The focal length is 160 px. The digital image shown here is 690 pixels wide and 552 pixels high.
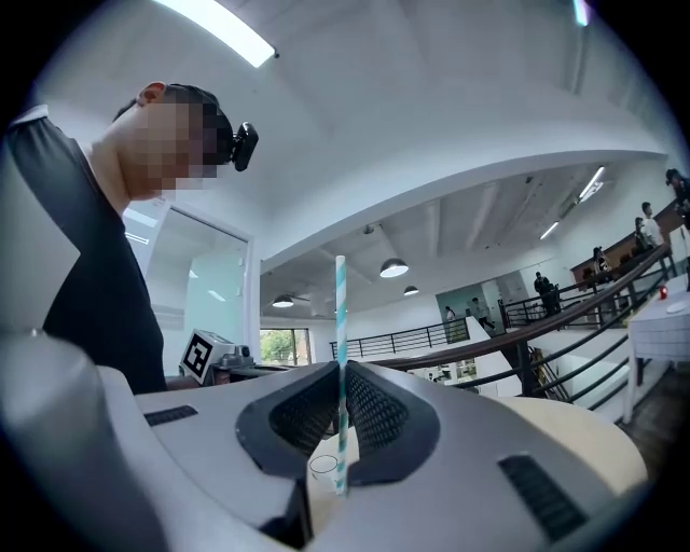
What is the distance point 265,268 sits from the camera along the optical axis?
6.569 feet

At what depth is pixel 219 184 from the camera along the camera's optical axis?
1.427 meters

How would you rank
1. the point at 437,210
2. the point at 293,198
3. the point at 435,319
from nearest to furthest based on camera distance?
the point at 293,198 → the point at 437,210 → the point at 435,319

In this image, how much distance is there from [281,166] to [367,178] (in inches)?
59.57

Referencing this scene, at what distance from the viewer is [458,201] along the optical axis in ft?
10.881

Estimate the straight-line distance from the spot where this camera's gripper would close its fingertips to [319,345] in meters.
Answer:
7.457

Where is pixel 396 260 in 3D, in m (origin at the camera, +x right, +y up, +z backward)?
(0.890, 0.345, -2.769)

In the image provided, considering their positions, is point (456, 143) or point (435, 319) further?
point (435, 319)

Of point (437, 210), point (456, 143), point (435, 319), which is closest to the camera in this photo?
point (456, 143)

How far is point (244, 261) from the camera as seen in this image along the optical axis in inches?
64.30

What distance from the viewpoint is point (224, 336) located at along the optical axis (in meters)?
1.241

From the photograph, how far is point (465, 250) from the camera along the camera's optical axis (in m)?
5.881

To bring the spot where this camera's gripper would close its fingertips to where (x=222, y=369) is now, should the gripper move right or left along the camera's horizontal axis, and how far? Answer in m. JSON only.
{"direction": "left", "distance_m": 0.178}

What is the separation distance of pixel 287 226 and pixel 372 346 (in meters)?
6.488

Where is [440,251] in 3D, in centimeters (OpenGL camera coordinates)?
(369.9, 110.5, -577.5)

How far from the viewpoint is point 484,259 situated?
547.5 cm

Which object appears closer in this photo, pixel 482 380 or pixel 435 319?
pixel 482 380

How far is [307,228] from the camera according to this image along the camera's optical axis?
5.266ft

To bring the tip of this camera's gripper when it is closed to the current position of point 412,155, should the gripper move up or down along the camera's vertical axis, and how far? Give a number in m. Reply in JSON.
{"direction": "up", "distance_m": 1.219}

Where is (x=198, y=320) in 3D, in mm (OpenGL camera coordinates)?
(-1233, -342, -1079)

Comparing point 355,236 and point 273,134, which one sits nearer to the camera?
point 273,134

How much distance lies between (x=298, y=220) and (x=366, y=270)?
4.399 metres

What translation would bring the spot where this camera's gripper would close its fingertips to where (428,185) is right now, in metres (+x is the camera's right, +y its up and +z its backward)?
(0.674, 0.809, -1.012)

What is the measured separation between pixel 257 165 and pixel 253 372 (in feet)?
9.132

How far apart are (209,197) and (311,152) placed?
4.927 ft

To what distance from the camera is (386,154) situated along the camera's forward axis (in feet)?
4.605

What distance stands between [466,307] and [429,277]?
198.4cm
